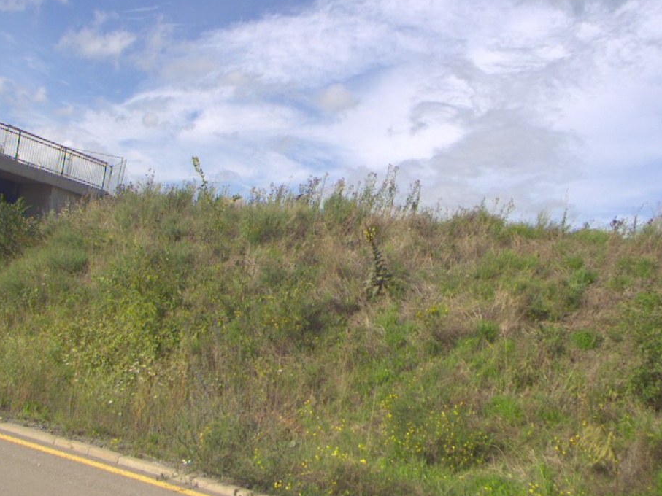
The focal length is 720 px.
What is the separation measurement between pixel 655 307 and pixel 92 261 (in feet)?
38.5

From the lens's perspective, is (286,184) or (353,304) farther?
(286,184)

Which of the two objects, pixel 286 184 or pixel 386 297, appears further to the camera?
pixel 286 184

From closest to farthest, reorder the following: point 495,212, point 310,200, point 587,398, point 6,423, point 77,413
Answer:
point 6,423 < point 77,413 < point 587,398 < point 495,212 < point 310,200

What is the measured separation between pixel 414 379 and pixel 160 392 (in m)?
3.71

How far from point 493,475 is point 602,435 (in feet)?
5.22

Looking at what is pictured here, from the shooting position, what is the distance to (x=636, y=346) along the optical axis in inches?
360

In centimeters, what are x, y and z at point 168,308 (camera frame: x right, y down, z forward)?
(-292, 106, 1280)

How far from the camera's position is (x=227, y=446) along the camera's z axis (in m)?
7.31

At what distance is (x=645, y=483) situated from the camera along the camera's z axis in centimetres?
789

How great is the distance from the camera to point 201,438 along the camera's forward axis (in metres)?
7.76

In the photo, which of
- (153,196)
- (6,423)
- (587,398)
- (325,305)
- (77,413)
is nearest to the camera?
(6,423)

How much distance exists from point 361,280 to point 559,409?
5.17 meters

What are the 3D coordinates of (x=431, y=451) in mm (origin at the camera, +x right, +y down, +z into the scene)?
(1188, 2318, 8378)

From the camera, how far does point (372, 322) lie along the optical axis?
11914mm

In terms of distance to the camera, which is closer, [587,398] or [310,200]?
[587,398]

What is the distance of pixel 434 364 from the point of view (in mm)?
9669

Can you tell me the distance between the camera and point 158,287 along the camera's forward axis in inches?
517

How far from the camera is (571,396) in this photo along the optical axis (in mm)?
9525

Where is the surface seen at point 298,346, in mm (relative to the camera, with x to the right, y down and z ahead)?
(-549, 1571, 11827)

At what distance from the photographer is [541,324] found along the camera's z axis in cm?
1064

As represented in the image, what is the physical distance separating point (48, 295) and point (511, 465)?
11227 millimetres

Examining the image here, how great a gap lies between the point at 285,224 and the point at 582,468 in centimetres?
985
